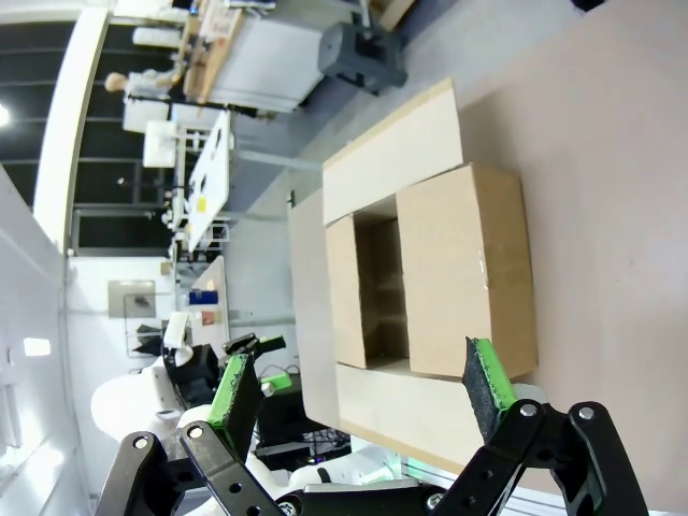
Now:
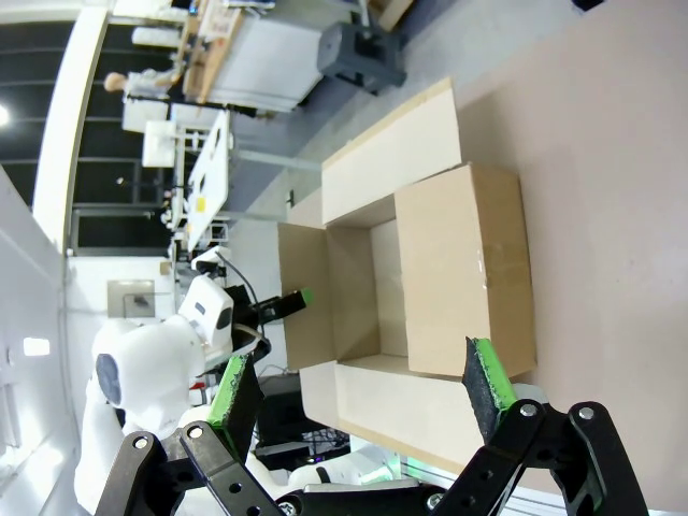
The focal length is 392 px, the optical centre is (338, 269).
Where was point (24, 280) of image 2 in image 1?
[24, 280]
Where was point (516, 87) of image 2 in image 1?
[517, 88]
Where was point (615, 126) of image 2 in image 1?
[616, 127]
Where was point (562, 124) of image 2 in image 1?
[563, 125]
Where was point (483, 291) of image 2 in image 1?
[484, 292]
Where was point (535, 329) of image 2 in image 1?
[536, 329]
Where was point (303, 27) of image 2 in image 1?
[304, 27]
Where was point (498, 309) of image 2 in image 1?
[499, 309]
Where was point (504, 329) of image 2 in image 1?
[505, 329]
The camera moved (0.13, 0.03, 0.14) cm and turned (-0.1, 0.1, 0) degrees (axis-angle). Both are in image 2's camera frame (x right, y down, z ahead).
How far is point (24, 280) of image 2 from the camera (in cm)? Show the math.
In image 1: (24, 280)
Lens distortion: too large to triangulate
Depth ≈ 291.9 cm
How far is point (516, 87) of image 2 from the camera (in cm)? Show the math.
In image 1: (517, 88)
Lens distortion: too large to triangulate
Depth ≈ 44.6 cm
